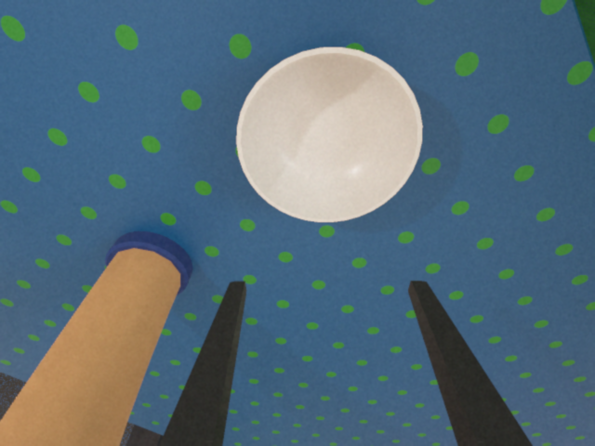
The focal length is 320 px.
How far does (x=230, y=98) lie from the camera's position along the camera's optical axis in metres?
0.255

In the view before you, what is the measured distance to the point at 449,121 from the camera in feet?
0.846

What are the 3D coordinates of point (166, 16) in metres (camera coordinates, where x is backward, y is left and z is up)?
(-0.223, 0.090, 0.143)

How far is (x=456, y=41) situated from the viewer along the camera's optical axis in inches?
8.82

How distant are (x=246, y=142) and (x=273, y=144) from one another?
31mm

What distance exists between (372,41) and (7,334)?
61.7 centimetres

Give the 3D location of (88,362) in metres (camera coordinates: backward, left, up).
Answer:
(-0.230, 0.149, -0.100)

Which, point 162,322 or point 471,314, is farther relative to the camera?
point 471,314

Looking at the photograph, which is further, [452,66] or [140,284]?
[140,284]

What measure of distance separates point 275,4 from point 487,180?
226 millimetres

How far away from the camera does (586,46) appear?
0.730ft

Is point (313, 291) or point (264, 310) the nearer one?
point (313, 291)

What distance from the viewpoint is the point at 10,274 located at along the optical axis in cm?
39.6

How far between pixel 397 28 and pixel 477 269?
10.37 inches

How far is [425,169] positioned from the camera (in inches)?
11.21

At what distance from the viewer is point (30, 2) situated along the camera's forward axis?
0.221 m

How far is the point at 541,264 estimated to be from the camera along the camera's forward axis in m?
0.346
